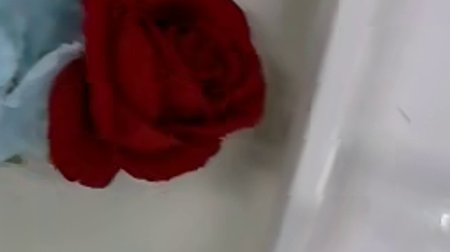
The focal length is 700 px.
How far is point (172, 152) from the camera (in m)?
0.265
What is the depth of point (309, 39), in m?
0.290
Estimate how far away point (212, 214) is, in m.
0.329
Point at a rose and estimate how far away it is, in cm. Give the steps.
Pixel: (163, 71)
Edge pixels: (57, 75), (262, 75)
Apparent size = 262 - 57 = 205 px
Actual size: about 7.9 cm
Distance = focal length * actual size / apparent size = 700 * 7.9 / 205 = 27.0 cm
